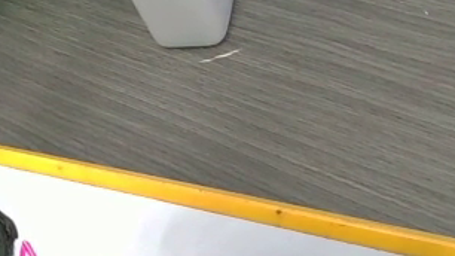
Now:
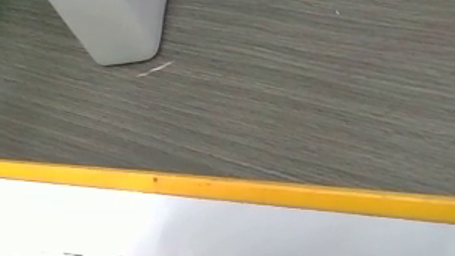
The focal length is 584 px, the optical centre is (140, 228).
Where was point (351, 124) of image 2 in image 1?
[433, 136]
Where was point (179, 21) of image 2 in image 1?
[249, 6]
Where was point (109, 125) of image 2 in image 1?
[167, 112]
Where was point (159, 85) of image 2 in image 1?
[224, 74]
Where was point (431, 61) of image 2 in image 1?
out of view
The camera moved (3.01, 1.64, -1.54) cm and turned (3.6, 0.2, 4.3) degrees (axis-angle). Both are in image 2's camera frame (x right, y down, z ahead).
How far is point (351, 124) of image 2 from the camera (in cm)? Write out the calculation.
In image 1: (433, 136)
Lens distortion: small
With the camera's turn undone = (433, 136) rotated by (-3.6, -0.2, -4.3) degrees = (422, 152)
Parallax in x = 422 − 351 = 71 px
Pixels from centre = 422 − 140 = 282 px
Depth = (focal length × move right − pixels from centre × move ahead) ÷ parallax = (584 × 3.01 − 282 × (-1.54)) ÷ 71 = (1757.84 − (-434.28)) ÷ 71 = 2192.12 ÷ 71 = 30.9 cm
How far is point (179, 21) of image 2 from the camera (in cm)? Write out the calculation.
In image 1: (249, 6)
Lens distortion: small
With the camera's turn undone = (249, 6) rotated by (-3.6, -0.2, -4.3) degrees = (229, 40)
Parallax in x = 229 − 179 = 50 px
Pixels from centre = 229 − 140 = 89 px
Depth = (focal length × move right − pixels from centre × move ahead) ÷ parallax = (584 × 3.01 − 89 × (-1.54)) ÷ 50 = (1757.84 − (-137.06)) ÷ 50 = 1894.9 ÷ 50 = 37.9 cm
